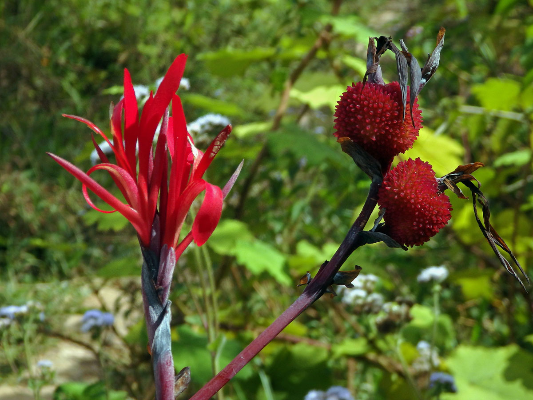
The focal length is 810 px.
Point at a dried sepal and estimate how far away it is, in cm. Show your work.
Position in the image: (493, 234)
Opposite edges: (466, 181), (525, 290)
Size in the image = √((525 − 466)² + (290 − 181)²) = 124 px
Real size ≈ 3.9 cm
Depth = focal length × real size ÷ size in the image = 810 × 3.9 ÷ 124 = 25.5 cm
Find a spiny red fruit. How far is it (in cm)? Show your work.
Position in the image: (412, 203)
Opposite edges: (408, 159), (418, 245)
Size in the image = √((418 − 408)² + (245 − 159)²) = 87 px
Real size ≈ 2.7 cm
Depth = focal length × real size ÷ size in the image = 810 × 2.7 ÷ 87 = 25.1 cm
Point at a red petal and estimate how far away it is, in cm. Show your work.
Position in the image: (157, 109)
Opposite edges: (139, 174), (180, 54)
Size in the image = √((180 − 139)² + (174 − 54)²) = 127 px
Real size ≈ 4.1 cm
Depth = focal length × real size ÷ size in the image = 810 × 4.1 ÷ 127 = 26.1 cm
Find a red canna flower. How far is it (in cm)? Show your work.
Position in the image: (154, 166)
Opposite edges: (127, 70), (178, 256)
Size in the image = √((178 − 127)² + (256 − 70)²) = 193 px
Real size ≈ 6.5 cm
Depth = focal length × real size ÷ size in the image = 810 × 6.5 ÷ 193 = 27.3 cm
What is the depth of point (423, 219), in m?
0.25
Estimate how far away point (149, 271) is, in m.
0.27
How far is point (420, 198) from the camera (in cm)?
25.2
